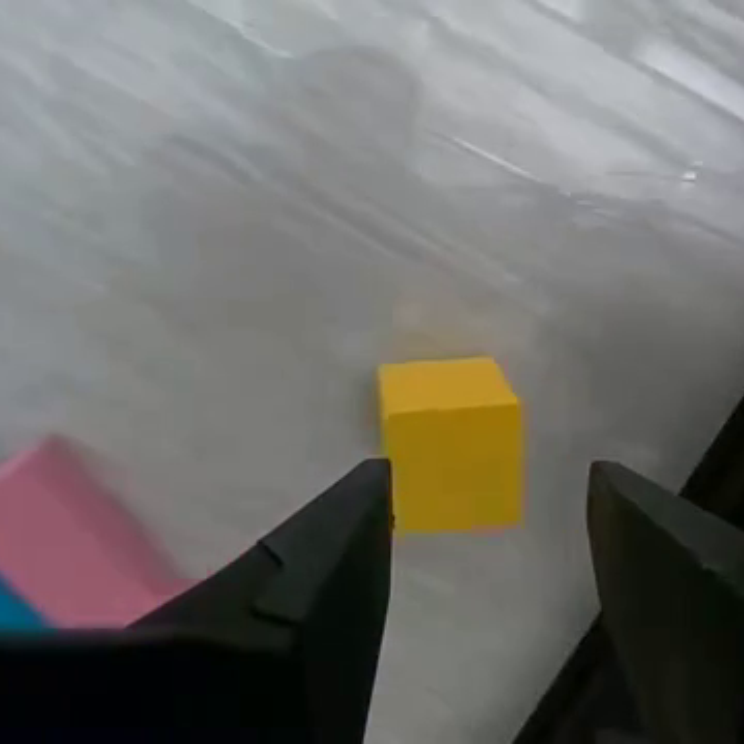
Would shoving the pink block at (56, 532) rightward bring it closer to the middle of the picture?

Yes

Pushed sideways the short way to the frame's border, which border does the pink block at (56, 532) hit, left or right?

Left

